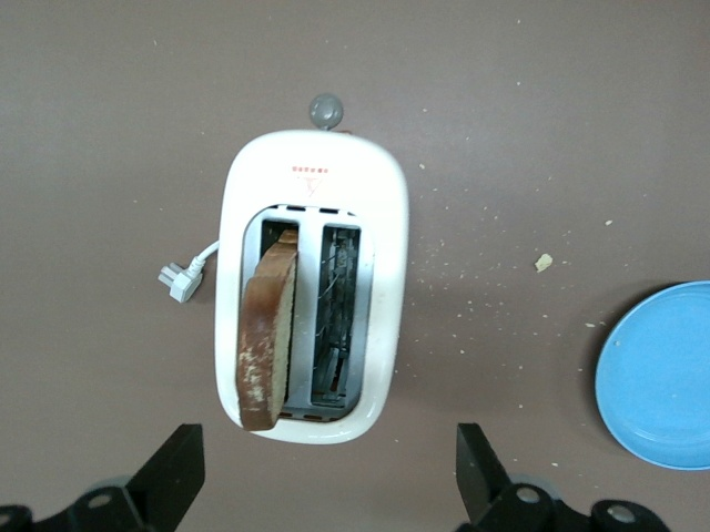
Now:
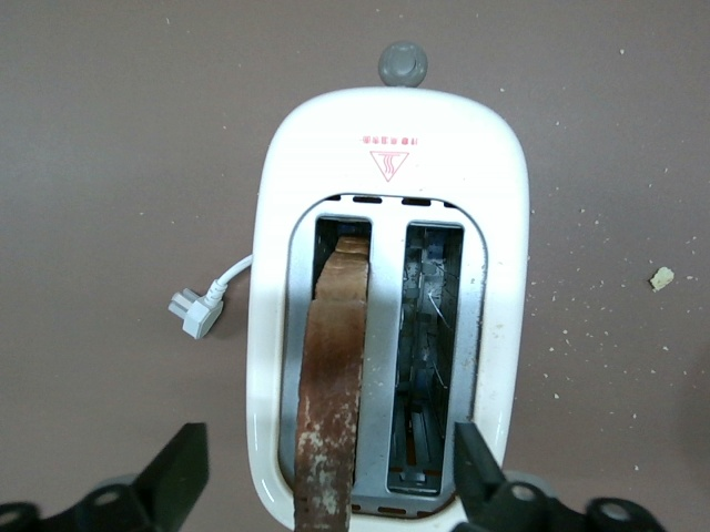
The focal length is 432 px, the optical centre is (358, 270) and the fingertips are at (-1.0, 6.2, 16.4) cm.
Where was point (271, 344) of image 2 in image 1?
[231, 305]
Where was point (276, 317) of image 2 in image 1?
[234, 287]
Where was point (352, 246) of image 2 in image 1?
[290, 237]
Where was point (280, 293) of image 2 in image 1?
[237, 270]
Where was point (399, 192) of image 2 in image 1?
[317, 204]
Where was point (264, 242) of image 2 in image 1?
[226, 235]
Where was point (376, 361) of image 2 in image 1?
[302, 317]
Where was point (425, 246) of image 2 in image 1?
[349, 238]
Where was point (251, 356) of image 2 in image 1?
[217, 312]
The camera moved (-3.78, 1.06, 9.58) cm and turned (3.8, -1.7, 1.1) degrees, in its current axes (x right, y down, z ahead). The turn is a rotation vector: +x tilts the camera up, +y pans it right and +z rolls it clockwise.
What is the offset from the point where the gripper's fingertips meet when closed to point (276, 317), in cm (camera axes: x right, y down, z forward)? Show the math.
In image 1: (234, 287)
Lens distortion: small
With the camera's turn undone = (234, 287) rotated by (-3.8, 1.7, -1.1) degrees = (248, 318)
Parallax in x = 248 - 276 = -28 px
Pixels from centre = 248 - 358 = -110 px
Depth = (focal length × move right - pixels from centre × move ahead) / parallax = (432 × (-3.78) - (-110) × 9.58) / (-28) = (-1632.96 - (-1053.8)) / (-28) = -579.16 / (-28) = 20.7 cm
Right of the camera = (x - centre x) × depth / focal length = (276 - 358) × 20.7 / 432 = -3.9 cm
Down from the camera = (y - centre y) × depth / focal length = (317 - 270) × 20.7 / 432 = 2.3 cm
From the fingertips = (right, down, depth) - fingertips = (-3.9, 2.3, 20.7) - (-1.0, 6.2, 16.4) = (-2.9, -3.9, 4.3) cm
Between the fingers? no
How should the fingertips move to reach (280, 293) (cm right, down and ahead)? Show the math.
In image 1: (237, 270)
Lens distortion: small
With the camera's turn undone = (237, 270) rotated by (-3.8, 1.7, -1.1) degrees = (251, 301)
Parallax in x = 251 - 280 = -29 px
Pixels from centre = 251 - 358 = -107 px
Depth = (focal length × move right - pixels from centre × move ahead) / parallax = (432 × (-3.78) - (-107) × 9.58) / (-29) = (-1632.96 - (-1025.06)) / (-29) = -607.9 / (-29) = 21.0 cm
Right of the camera = (x - centre x) × depth / focal length = (280 - 358) × 21.0 / 432 = -3.8 cm
Down from the camera = (y - centre y) × depth / focal length = (293 - 270) × 21.0 / 432 = 1.1 cm
From the fingertips = (right, down, depth) - fingertips = (-3.8, 1.1, 21.0) - (-1.0, 6.2, 16.4) = (-2.8, -5.1, 4.6) cm
Between the fingers? no
